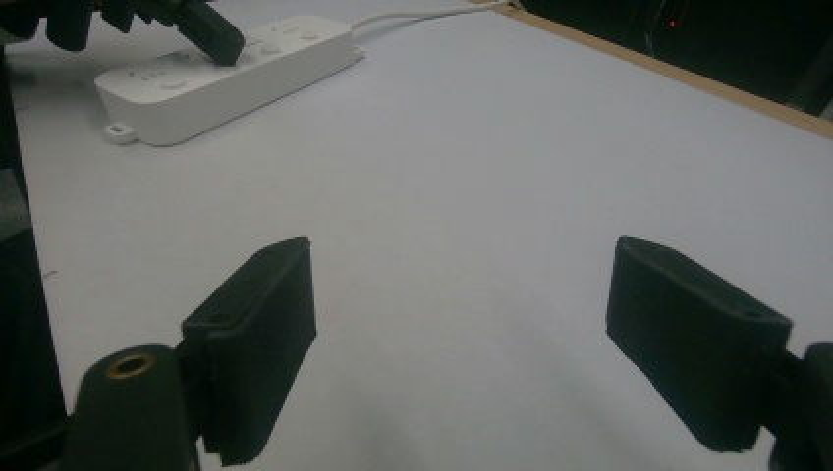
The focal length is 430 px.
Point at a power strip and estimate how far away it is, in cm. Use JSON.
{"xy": [171, 95], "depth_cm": 27.1}
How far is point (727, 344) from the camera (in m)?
0.07
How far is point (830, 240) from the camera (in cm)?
24.6
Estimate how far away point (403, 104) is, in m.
0.34
